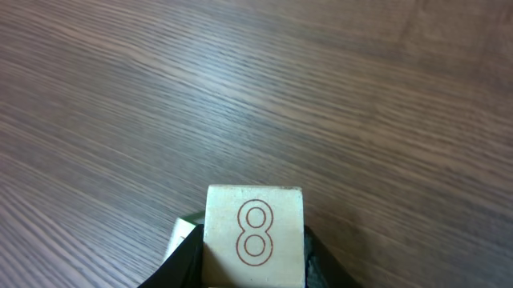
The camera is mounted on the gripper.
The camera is 5.7in above the tabletop.
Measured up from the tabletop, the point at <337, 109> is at 0.0in.
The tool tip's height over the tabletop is 1.9in.
